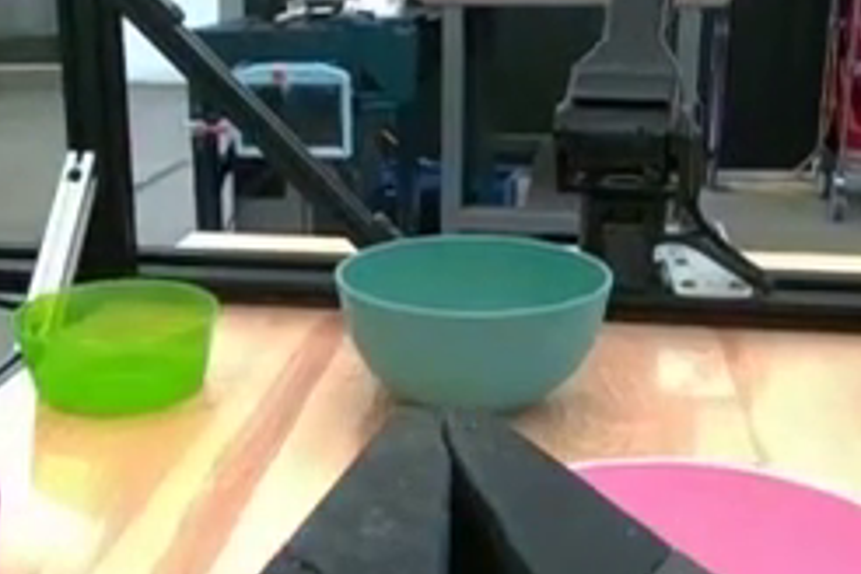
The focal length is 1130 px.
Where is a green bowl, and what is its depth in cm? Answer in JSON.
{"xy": [117, 337], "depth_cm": 67.2}
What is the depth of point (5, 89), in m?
4.43
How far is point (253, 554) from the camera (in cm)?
47.4
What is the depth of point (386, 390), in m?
0.64
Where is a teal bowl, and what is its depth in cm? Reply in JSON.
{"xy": [442, 323], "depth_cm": 56.4}
